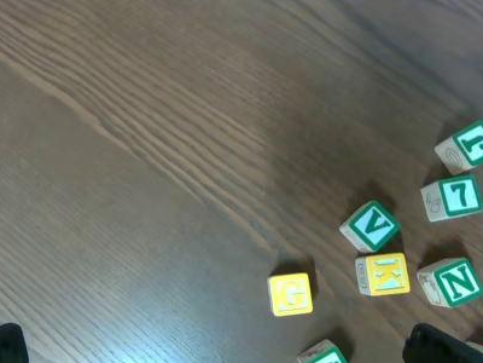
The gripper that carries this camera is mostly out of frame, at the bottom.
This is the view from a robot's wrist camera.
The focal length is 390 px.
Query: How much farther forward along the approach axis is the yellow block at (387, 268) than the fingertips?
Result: 18.2 cm
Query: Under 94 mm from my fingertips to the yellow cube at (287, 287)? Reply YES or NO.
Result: NO
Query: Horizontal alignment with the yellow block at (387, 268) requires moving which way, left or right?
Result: Right
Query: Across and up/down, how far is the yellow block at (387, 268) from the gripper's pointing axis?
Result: 13.6 cm right / 10.2 cm down
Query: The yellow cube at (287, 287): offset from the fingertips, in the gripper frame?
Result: 6.0 cm right / 11.7 cm down / 17.7 cm forward
